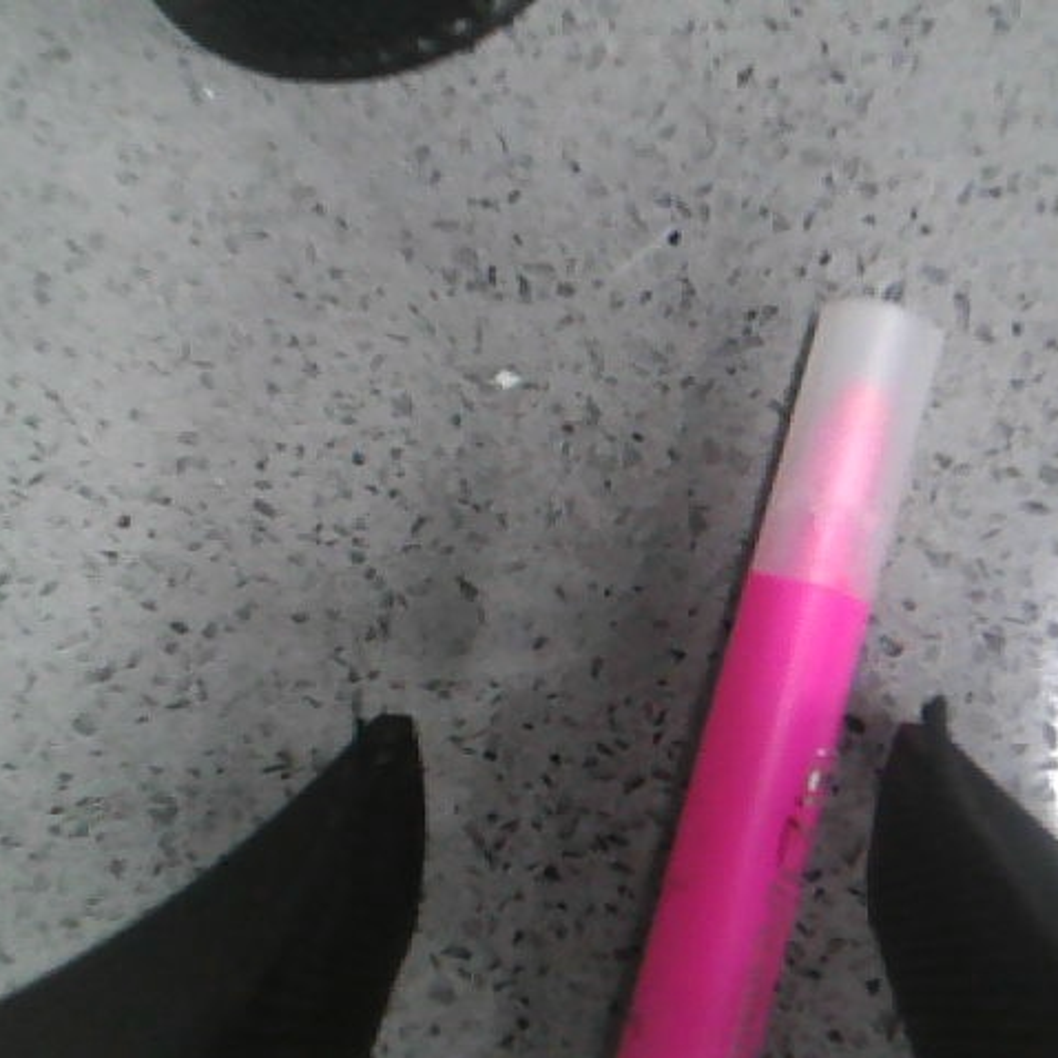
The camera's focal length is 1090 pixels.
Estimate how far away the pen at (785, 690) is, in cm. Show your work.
Actual size ≈ 1.5 cm
Opposite edges: (720, 673), (844, 706)
Apparent size = √((844 − 720)² + (706 − 673)²) = 128 px
Distance = focal length × actual size / apparent size = 1090 × 1.5 / 128 = 12.8 cm
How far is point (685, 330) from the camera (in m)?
0.150
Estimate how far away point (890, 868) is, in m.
0.108
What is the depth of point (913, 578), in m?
0.140
